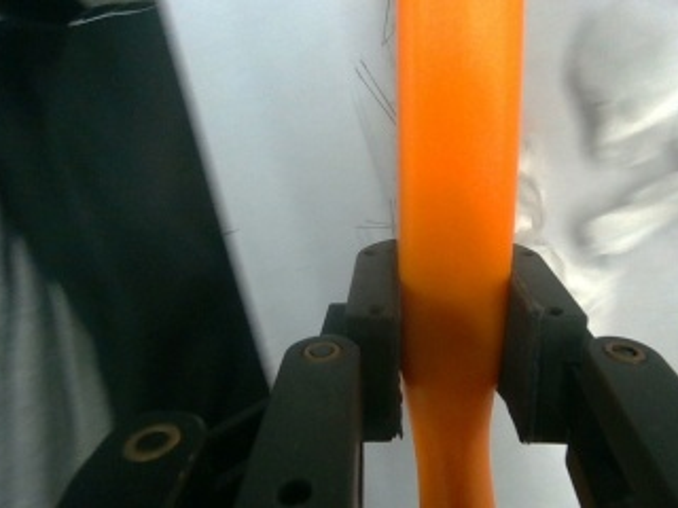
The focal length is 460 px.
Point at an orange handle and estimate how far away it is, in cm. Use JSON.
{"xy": [458, 34], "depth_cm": 7.7}
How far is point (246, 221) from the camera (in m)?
0.171
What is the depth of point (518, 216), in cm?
15.2
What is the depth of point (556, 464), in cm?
15.1
